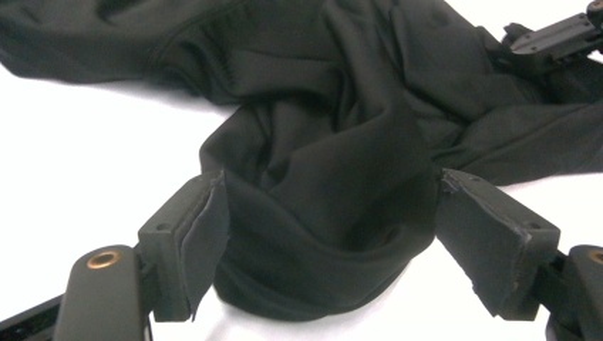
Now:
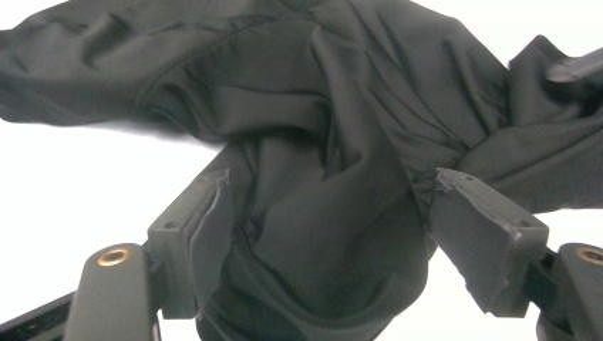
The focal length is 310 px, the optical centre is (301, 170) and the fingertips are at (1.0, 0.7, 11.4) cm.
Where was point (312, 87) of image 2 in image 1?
[325, 54]
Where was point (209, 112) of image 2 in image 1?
[224, 74]
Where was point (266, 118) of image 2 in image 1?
[281, 82]
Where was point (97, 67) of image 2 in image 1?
[112, 22]
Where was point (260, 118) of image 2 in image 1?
[275, 82]
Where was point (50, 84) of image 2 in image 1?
[63, 38]
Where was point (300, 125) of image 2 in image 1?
[314, 90]
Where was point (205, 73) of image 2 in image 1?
[221, 35]
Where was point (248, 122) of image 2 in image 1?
[262, 85]
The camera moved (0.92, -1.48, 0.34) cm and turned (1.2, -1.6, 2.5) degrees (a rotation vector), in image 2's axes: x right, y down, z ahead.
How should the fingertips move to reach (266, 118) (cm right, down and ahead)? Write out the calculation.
In image 1: (281, 82)
Lens distortion: small
With the camera's turn undone = (281, 82) rotated by (-1.2, 1.6, -2.5) degrees = (286, 90)
Shift in y = 90 - 118 = -28 px
Pixels from centre = 90 - 170 = -80 px
Depth = (focal length * move down - pixels from centre * move ahead) / shift = (310 * (-1.48) - (-80) * 0.34) / (-28) = (-458.8 - (-27.2)) / (-28) = -431.6 / (-28) = 15.4 cm
Right of the camera = (x - centre x) * depth / focal length = (266 - 301) * 15.4 / 310 = -1.7 cm
Down from the camera = (y - centre y) * depth / focal length = (118 - 170) * 15.4 / 310 = -2.6 cm
Offset = (right, down, depth) - fingertips = (-1.7, -2.6, 15.4) - (1.0, 0.7, 11.4) = (-2.7, -3.3, 4.0) cm
Would the fingertips close on that exact spot? no
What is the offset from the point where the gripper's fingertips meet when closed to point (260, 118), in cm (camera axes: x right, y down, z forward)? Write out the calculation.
In image 1: (275, 82)
Lens distortion: small
With the camera's turn undone = (275, 82) rotated by (-1.2, 1.6, -2.5) degrees = (280, 90)
Shift in y = 90 - 118 = -28 px
Pixels from centre = 90 - 170 = -80 px
Depth = (focal length * move down - pixels from centre * move ahead) / shift = (310 * (-1.48) - (-80) * 0.34) / (-28) = (-458.8 - (-27.2)) / (-28) = -431.6 / (-28) = 15.4 cm
Right of the camera = (x - centre x) * depth / focal length = (260 - 301) * 15.4 / 310 = -2.0 cm
Down from the camera = (y - centre y) * depth / focal length = (118 - 170) * 15.4 / 310 = -2.6 cm
Offset = (right, down, depth) - fingertips = (-2.0, -2.6, 15.4) - (1.0, 0.7, 11.4) = (-3.0, -3.3, 4.0) cm
Would the fingertips close on that exact spot? no
